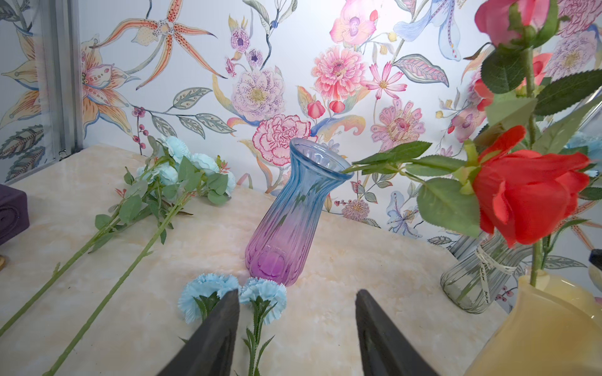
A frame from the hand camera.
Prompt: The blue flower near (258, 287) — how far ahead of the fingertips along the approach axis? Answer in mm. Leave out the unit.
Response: 127

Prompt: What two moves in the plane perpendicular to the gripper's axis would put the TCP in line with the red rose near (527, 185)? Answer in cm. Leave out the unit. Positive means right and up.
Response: 15.0, 2.4

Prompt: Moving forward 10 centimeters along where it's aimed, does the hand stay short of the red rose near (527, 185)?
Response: no

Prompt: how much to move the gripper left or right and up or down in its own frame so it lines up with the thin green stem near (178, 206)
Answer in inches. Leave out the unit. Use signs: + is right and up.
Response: -7.9, -4.2

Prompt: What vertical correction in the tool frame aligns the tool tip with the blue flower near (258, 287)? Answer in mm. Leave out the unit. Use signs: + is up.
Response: -152

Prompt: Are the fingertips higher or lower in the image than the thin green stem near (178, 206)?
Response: lower

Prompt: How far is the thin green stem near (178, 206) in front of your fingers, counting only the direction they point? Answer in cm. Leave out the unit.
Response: 23.9

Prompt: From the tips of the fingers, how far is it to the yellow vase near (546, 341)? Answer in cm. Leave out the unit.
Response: 26.0

